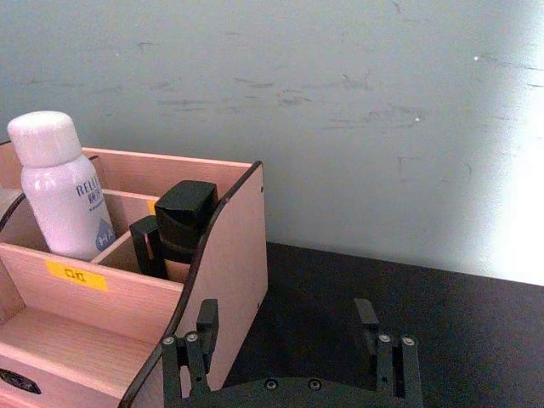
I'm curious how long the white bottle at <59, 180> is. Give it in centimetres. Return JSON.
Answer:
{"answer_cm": 10.2}
